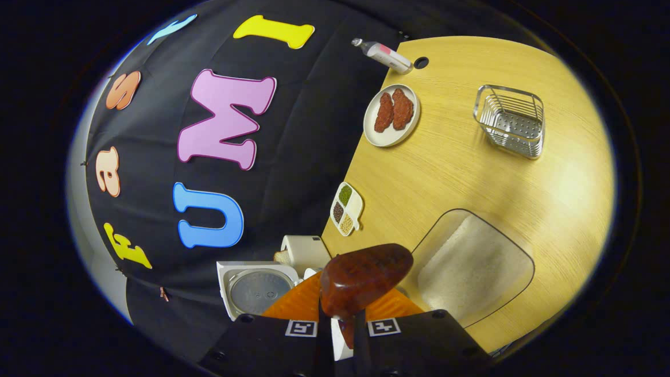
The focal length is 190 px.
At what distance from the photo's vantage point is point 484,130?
0.602 ft

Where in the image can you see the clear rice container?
(476,266)

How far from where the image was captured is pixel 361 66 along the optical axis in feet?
1.85

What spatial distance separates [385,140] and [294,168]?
1.143 ft

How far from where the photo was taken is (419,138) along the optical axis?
0.38 m

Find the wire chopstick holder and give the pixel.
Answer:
(511, 122)

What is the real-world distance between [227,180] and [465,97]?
0.75 meters

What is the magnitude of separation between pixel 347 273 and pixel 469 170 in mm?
311

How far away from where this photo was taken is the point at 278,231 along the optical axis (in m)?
0.75

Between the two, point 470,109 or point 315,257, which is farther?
point 315,257

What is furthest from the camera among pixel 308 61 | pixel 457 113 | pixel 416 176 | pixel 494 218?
pixel 308 61

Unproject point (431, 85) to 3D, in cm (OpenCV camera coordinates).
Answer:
(23.2, -28.4, 33.4)

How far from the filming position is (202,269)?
0.59 metres

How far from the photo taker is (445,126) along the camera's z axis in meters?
0.31

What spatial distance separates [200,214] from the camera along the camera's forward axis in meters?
0.57

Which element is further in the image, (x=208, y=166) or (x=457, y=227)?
(x=208, y=166)

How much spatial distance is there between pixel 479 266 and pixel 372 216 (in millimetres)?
321

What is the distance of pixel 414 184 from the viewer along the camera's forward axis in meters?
0.38

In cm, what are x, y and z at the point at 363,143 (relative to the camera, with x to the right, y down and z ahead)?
(9.1, -16.7, 57.7)
